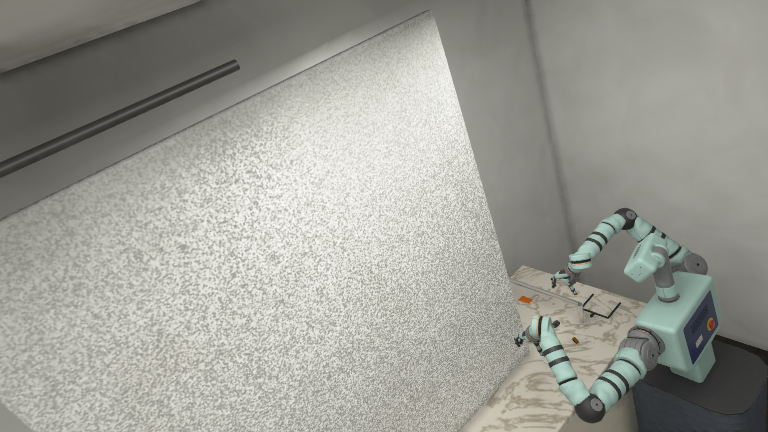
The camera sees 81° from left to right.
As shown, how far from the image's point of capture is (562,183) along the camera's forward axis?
307.3 cm

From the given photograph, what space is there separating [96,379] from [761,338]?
3.247 metres

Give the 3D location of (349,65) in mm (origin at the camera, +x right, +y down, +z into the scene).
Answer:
(-97, -424, 1280)

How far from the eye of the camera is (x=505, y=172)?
2711 mm

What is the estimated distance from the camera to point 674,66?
2169mm

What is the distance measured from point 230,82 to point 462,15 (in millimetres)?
1257

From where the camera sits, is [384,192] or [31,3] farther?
[384,192]

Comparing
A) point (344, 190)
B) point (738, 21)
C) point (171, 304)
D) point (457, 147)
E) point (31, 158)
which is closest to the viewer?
point (31, 158)

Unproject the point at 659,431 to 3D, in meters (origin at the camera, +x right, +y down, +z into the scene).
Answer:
(1.151, 0.900, 1.897)

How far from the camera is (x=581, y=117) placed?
2691 mm

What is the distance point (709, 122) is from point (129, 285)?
251.5 centimetres

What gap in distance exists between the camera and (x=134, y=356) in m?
1.072

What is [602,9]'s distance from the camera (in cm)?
227.1

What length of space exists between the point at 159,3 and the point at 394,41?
64.5cm

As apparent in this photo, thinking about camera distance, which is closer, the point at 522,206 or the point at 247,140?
the point at 247,140

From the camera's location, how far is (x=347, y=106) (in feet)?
4.262

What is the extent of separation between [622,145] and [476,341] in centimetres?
153.6

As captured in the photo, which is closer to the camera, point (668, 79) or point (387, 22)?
point (387, 22)

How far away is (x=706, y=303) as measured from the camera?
1.645 metres

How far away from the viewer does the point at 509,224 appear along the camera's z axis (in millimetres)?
2823

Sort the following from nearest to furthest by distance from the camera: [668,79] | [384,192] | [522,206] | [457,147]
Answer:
[384,192] → [457,147] → [668,79] → [522,206]

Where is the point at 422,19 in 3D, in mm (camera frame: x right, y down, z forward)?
(119, -608, 1404)

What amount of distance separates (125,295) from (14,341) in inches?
8.33
